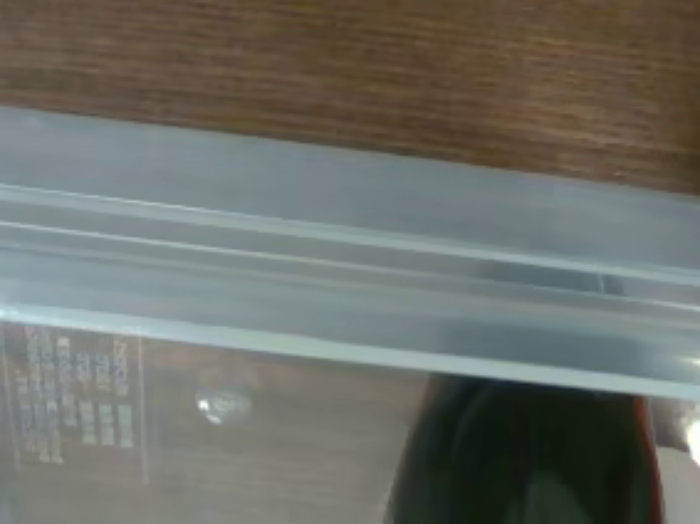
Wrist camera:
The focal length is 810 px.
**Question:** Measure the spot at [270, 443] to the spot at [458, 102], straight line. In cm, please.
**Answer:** Around 8.8 cm

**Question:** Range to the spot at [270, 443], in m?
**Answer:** Around 0.188 m

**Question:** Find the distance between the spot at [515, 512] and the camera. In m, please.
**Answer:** Around 0.085 m

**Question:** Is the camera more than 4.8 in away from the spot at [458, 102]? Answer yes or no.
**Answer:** Yes

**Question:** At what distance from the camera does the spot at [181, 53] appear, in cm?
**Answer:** Around 16.2 cm

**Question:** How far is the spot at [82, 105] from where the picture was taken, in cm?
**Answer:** Around 16.9 cm

